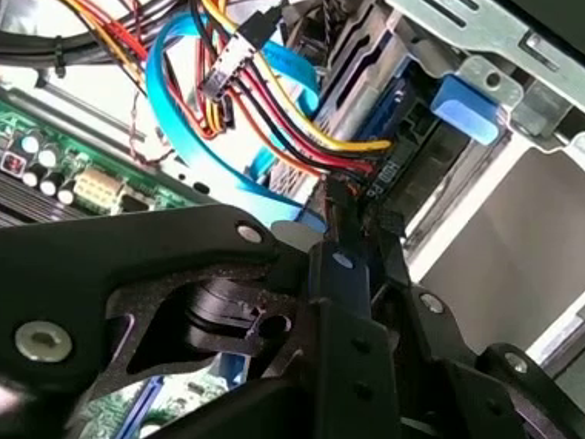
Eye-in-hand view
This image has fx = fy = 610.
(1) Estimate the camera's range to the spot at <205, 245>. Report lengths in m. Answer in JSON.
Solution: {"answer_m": 0.101}
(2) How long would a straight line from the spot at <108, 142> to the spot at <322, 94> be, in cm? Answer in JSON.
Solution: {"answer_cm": 13.2}
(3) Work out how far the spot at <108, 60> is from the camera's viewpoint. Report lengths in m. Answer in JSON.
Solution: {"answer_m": 0.251}
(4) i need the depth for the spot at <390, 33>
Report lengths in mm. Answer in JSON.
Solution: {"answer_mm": 189}
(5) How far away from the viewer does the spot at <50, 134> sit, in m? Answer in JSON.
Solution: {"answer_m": 0.304}
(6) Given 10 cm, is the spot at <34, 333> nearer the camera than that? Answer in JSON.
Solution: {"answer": true}
